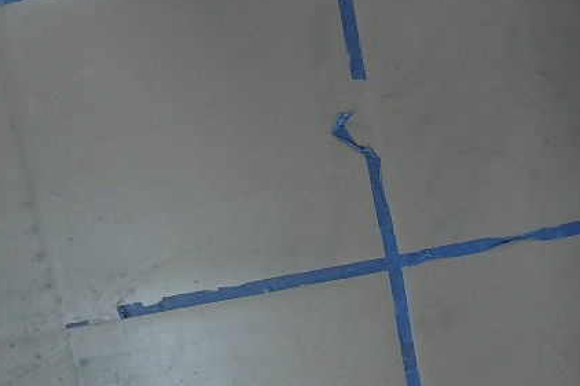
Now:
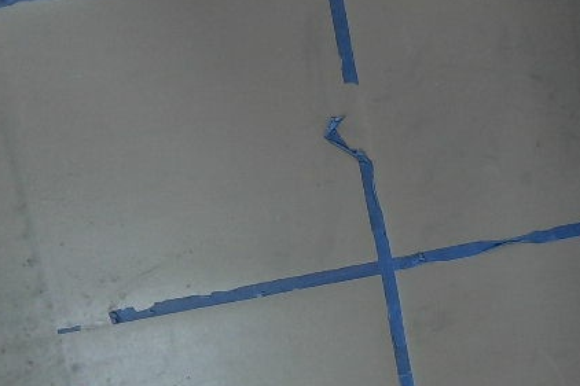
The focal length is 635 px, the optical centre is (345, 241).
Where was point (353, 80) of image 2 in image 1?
[362, 76]
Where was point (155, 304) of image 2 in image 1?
[163, 299]
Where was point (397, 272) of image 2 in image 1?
[404, 269]
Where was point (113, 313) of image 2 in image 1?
[121, 308]
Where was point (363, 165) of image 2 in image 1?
[370, 161]
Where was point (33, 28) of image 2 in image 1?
[43, 23]
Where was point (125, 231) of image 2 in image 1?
[134, 226]
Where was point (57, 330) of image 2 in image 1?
[65, 324]
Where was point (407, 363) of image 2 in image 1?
[414, 359]
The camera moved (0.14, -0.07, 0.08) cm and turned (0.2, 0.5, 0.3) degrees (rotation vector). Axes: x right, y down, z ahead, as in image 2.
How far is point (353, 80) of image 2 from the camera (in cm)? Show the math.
Same point in image 1: (362, 76)
Lens distortion: small
With the camera's turn undone = (362, 76) rotated by (-0.2, -0.5, -0.3) degrees = (356, 78)
Disparity in x = 356 - 353 = 3 px, too small to triangulate
Depth by eye: about 45.5 cm
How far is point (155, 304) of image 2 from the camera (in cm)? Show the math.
Same point in image 1: (163, 299)
Lens distortion: small
With the camera's turn undone = (163, 299) rotated by (-0.2, -0.5, -0.3) degrees = (157, 302)
Disparity in x = 157 - 155 = 2 px, too small to triangulate
Depth by eye: about 47.5 cm
